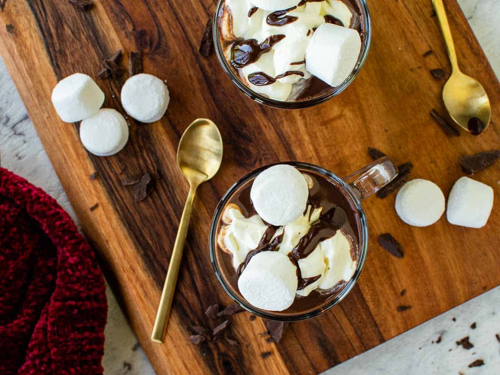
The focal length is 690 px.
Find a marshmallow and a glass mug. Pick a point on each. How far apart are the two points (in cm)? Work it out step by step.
Marshmallow: at (333, 53), depth ≈ 34.3 cm
Glass mug: at (354, 198), depth ≈ 37.4 cm
Difference in the image plane ≈ 7.4 cm
Depth difference = 37.4 − 34.3 = 3.1 cm
Distance = √(difference in the image plane² + depth difference²) = √(7.4² + 3.1²) = 8.0 cm
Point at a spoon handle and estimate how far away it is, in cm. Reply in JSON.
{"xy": [172, 272], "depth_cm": 40.4}
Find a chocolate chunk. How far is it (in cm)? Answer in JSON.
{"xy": [207, 40], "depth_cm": 40.5}
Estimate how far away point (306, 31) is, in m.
0.350
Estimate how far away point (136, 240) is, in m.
0.411
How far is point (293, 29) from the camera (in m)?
0.350
